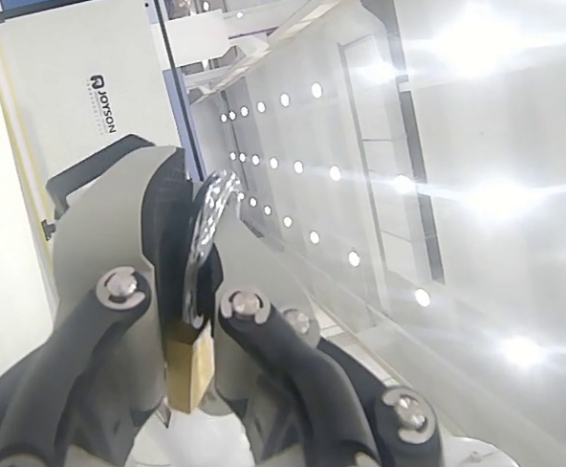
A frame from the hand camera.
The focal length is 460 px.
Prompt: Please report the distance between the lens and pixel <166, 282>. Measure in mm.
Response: Roughly 107 mm from the viewpoint.

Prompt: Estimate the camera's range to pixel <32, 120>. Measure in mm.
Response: Roughly 2690 mm.

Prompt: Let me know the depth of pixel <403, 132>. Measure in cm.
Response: Somewhere near 523.7 cm.

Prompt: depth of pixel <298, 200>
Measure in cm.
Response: Depth: 733.6 cm.

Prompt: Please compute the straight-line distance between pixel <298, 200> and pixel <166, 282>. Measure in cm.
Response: 725.4 cm

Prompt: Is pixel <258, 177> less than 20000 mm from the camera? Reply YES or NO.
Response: YES

